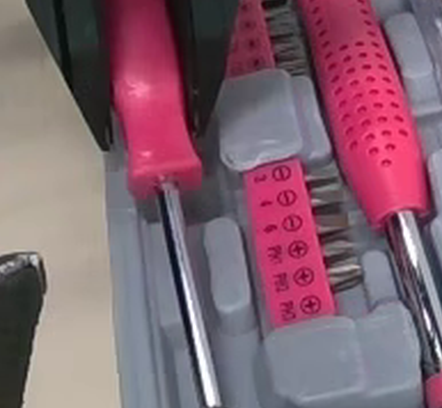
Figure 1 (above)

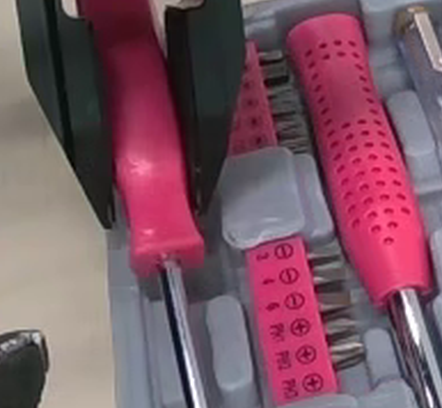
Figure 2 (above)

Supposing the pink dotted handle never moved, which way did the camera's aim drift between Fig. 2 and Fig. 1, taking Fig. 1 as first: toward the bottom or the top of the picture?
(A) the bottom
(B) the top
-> B
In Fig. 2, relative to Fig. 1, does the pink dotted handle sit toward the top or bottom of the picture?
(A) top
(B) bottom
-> B
